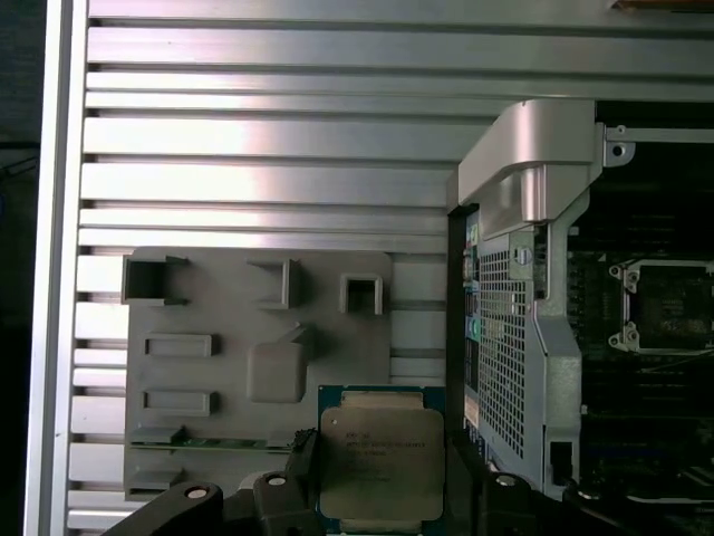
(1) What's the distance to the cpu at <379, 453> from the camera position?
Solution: ~15.1 centimetres
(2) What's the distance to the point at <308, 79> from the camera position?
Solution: ~37.9 centimetres
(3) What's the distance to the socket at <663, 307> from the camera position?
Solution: ~34.7 centimetres
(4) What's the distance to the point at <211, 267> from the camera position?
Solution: ~36.9 centimetres
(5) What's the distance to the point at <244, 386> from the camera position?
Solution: ~36.4 centimetres
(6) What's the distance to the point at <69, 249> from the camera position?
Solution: ~37.6 centimetres
